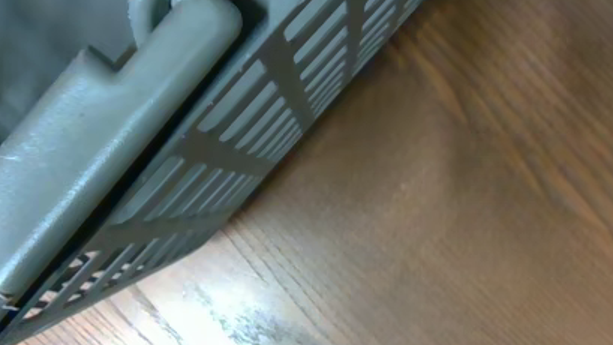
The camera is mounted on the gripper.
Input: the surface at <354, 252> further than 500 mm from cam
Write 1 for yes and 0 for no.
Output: 0
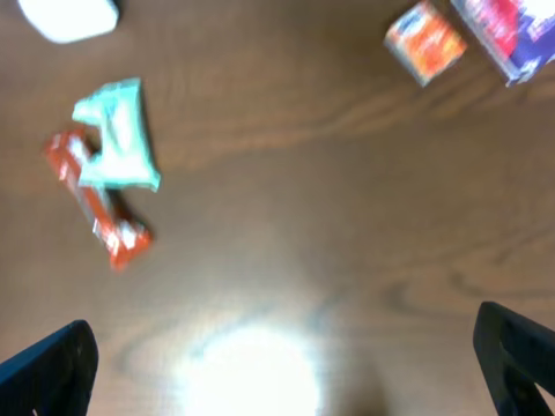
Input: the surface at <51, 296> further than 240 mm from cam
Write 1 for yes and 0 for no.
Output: 1
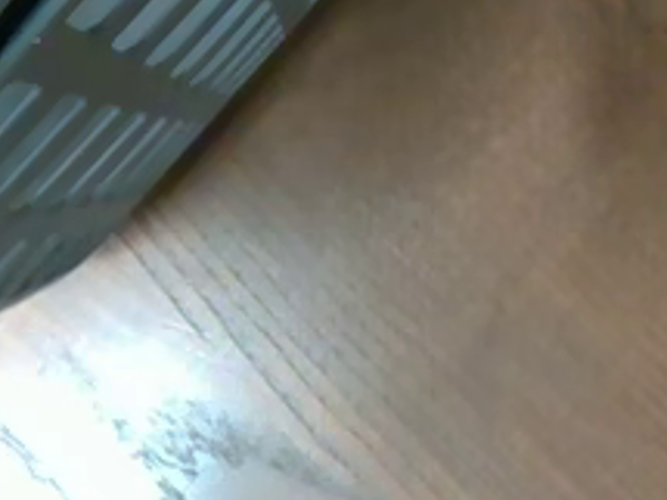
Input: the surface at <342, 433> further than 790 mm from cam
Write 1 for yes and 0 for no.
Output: 0
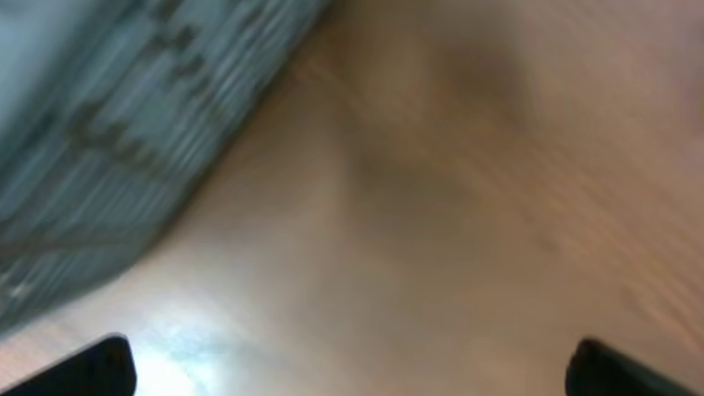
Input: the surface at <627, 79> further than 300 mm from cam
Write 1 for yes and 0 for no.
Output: 1
